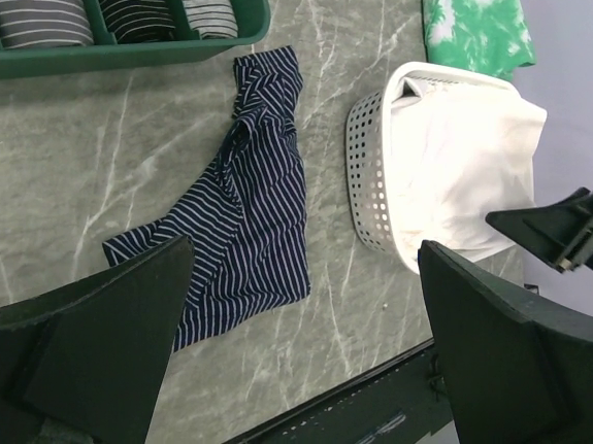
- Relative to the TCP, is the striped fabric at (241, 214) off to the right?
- no
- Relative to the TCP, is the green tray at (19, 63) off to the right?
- no
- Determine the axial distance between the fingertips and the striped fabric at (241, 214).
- 144 mm
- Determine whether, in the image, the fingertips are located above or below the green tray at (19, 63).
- below
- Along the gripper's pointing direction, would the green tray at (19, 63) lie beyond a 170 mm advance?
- no
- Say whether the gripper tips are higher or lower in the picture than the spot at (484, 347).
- higher
